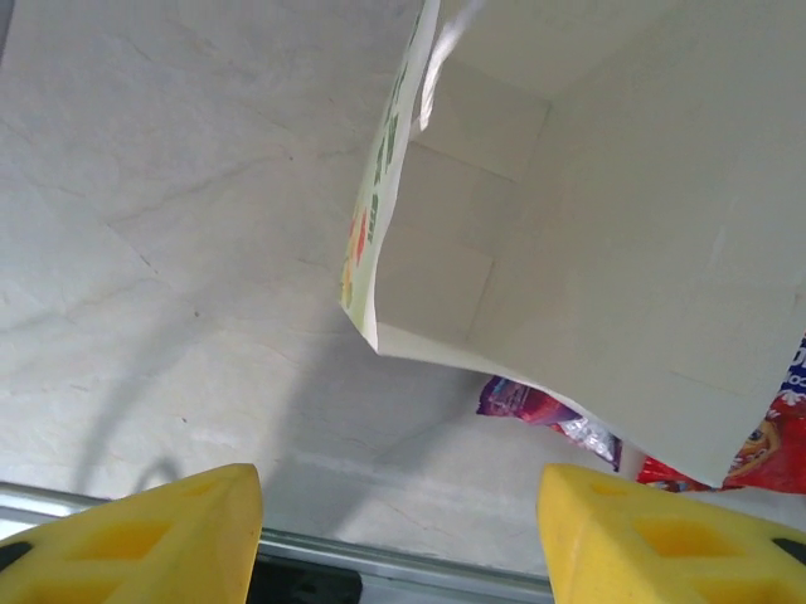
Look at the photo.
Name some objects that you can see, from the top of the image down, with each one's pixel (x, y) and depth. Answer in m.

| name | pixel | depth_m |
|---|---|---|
| purple snack package | [501, 397] | 0.366 |
| red snack package | [773, 457] | 0.389 |

